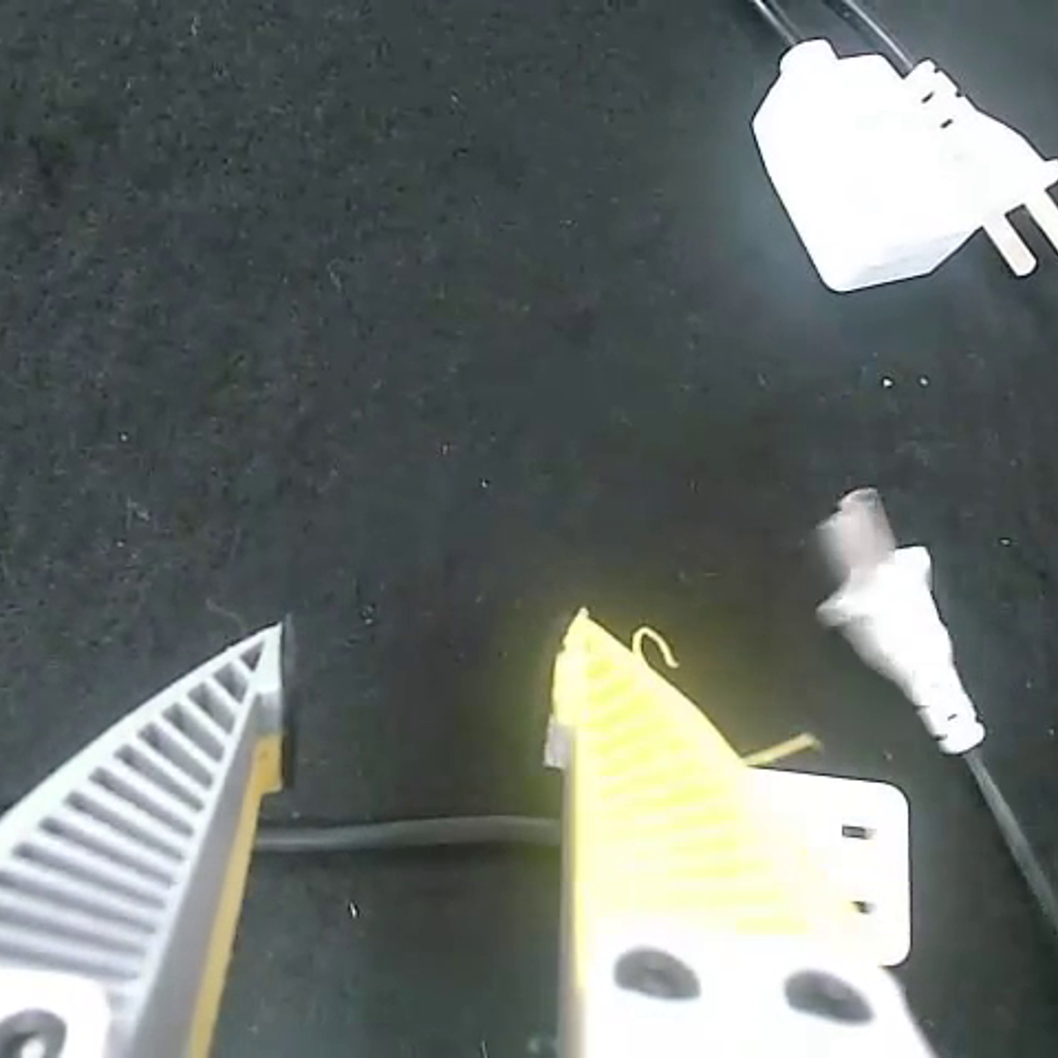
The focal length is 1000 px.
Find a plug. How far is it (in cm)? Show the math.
Pixel: (895, 616)
Edge pixels: (821, 524), (976, 707)
Apparent size = √((976 − 821)² + (707 − 524)²) = 240 px
Real size ≈ 4.6 cm
Depth = focal length × real size ÷ apparent size = 1000 × 4.6 ÷ 240 = 19.2 cm
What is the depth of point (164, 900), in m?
0.084
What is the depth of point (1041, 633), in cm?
20.6
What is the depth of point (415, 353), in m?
0.203
